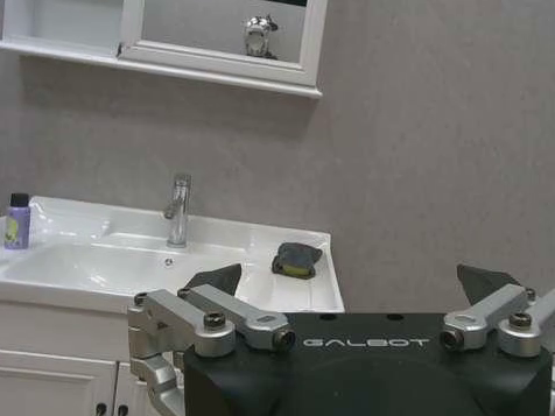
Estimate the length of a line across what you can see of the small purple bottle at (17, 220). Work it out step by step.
Physical size ≈ 11.4 cm
Edges: (16, 249), (19, 194)
Size in the image = √((19 − 16)² + (249 − 194)²) = 55 px
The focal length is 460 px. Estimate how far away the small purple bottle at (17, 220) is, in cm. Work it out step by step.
Distance from the camera = focal length × physical size / size in the image = 460 × 11.4 / 55 = 95.3 cm
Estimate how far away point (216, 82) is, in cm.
104.9
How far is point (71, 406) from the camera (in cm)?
76.7
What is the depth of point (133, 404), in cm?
77.0
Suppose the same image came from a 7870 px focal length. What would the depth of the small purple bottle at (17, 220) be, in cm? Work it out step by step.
Distance from the camera = focal length × physical size / size in the image = 7870 × 11.4 / 55 = 1631.2 cm
